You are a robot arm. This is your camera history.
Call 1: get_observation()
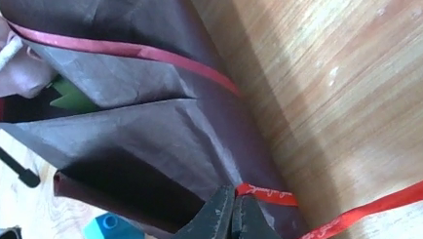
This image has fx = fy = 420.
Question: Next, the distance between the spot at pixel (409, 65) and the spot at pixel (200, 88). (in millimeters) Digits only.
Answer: 75

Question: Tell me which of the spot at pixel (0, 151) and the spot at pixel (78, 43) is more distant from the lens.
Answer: spot at pixel (0, 151)

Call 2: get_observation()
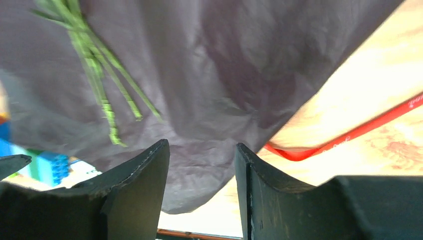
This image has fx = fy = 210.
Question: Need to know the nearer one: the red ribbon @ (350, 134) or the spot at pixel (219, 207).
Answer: red ribbon @ (350, 134)

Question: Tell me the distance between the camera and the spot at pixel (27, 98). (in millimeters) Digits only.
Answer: 242

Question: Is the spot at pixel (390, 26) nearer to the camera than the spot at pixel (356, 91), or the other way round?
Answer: spot at pixel (390, 26)

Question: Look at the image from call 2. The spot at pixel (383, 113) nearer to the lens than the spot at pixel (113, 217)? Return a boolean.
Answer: False

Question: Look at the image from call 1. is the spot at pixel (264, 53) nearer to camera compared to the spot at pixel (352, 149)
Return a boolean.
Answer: False

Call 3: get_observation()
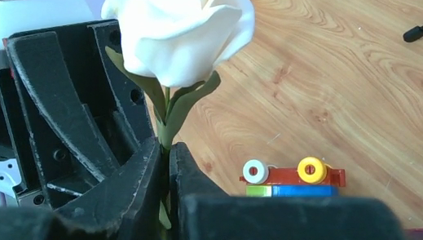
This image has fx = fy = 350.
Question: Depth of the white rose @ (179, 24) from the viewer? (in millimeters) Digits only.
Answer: 101

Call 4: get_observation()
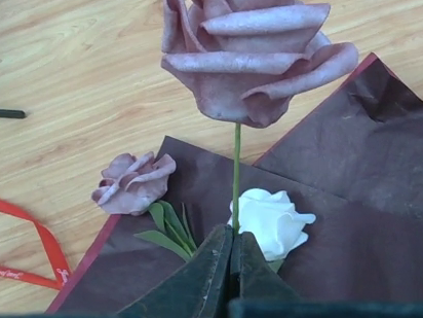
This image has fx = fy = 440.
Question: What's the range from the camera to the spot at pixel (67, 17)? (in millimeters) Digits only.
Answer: 416

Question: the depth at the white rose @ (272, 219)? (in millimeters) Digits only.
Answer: 255

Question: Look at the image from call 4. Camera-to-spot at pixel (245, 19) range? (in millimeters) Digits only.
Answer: 103

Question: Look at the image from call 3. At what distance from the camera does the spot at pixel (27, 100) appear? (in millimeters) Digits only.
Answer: 155

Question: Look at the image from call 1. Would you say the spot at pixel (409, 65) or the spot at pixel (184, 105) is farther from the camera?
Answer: spot at pixel (184, 105)

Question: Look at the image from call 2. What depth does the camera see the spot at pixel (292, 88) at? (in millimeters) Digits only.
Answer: 159

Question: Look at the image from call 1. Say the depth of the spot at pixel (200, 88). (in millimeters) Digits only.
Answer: 162

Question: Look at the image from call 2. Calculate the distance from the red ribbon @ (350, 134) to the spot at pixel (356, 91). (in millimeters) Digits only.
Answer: 33

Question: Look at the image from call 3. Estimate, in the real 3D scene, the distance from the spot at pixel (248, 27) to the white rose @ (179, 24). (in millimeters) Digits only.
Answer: 23

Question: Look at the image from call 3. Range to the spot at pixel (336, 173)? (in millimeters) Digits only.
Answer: 388

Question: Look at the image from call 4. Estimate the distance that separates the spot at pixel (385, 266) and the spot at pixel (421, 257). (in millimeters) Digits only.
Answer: 20

